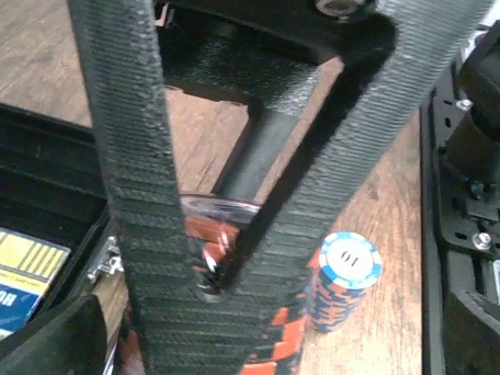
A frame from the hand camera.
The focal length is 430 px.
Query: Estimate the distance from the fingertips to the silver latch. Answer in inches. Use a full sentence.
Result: The distance separating the silver latch from the fingertips is 8.7 in.
